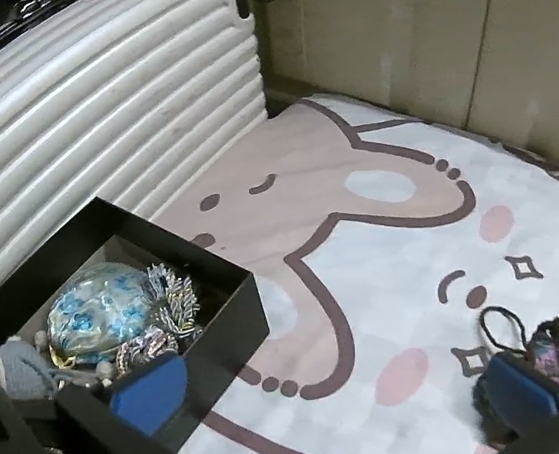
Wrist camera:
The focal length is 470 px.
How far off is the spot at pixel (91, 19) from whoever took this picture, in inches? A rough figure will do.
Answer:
Around 13 inches
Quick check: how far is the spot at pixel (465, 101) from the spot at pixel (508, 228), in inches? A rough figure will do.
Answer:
Around 6 inches
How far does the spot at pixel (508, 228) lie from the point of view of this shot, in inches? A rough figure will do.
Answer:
Around 15 inches
